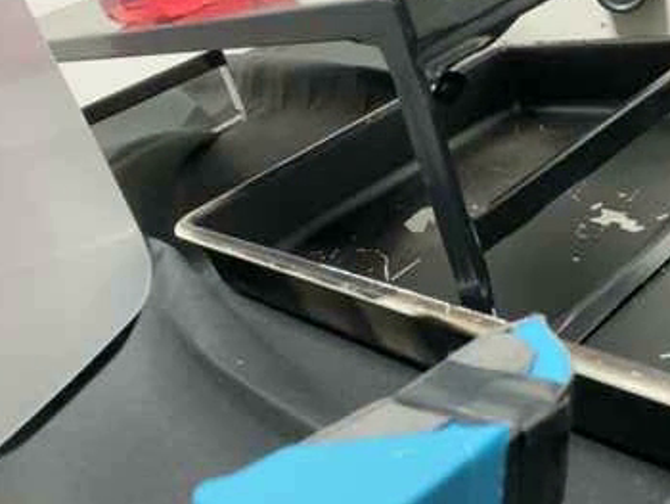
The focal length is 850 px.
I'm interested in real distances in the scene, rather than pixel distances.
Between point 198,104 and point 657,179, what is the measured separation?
542 mm

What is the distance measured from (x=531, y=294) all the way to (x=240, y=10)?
168 millimetres

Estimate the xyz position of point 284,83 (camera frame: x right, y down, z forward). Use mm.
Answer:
(-47, -158, 811)

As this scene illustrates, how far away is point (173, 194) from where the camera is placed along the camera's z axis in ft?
2.197

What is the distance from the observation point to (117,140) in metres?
0.794

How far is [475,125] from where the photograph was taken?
0.574 meters

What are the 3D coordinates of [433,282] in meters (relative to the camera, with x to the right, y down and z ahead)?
(0.047, 0.015, 0.406)

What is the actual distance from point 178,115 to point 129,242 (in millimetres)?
406

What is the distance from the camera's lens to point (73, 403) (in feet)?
1.364

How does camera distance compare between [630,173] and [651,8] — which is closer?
[630,173]

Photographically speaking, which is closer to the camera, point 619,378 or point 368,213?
point 619,378

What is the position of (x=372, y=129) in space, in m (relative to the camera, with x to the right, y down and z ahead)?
(0.023, -0.076, 0.528)

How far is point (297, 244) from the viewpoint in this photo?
0.499 metres

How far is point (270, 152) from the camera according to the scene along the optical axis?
0.690 metres

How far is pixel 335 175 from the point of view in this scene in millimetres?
517

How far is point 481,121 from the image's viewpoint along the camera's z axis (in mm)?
576

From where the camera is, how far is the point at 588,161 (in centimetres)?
31.6

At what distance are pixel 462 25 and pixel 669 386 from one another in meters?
0.125

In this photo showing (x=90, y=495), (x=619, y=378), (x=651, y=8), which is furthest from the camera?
(x=651, y=8)

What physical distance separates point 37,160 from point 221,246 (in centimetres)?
9.3

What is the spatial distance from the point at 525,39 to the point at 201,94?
36.1 cm

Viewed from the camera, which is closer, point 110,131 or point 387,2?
point 387,2

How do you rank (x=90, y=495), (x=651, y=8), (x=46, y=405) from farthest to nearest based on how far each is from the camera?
(x=651, y=8)
(x=46, y=405)
(x=90, y=495)
